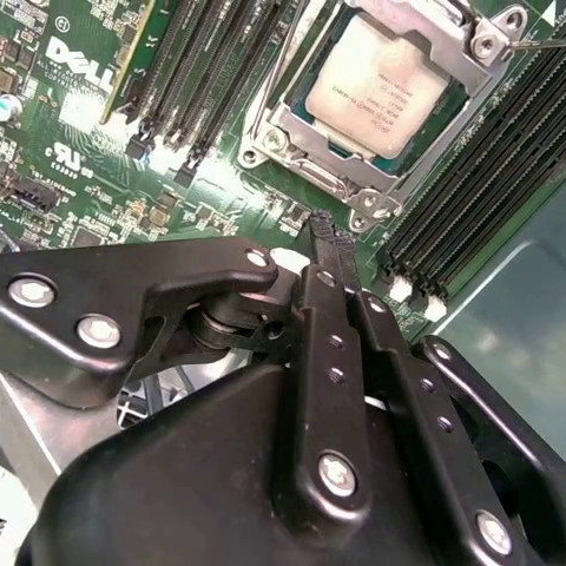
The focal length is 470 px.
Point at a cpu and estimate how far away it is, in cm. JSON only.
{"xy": [380, 86], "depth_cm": 17.1}
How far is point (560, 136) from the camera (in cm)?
18.7
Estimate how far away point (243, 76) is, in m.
0.175
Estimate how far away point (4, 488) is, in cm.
18.0
